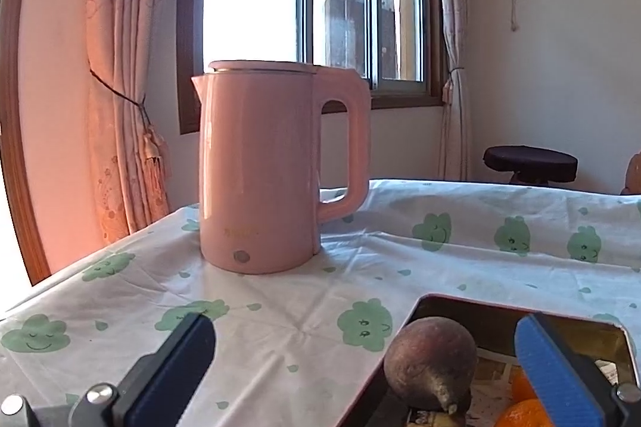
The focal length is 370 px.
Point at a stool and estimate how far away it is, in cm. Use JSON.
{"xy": [531, 166], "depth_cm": 190.0}
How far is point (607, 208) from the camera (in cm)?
39.2
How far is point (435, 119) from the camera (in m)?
2.296
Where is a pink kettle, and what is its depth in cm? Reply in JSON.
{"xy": [263, 211], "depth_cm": 35.3}
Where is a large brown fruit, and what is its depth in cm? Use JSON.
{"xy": [432, 357], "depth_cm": 15.8}
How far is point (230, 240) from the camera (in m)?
0.354
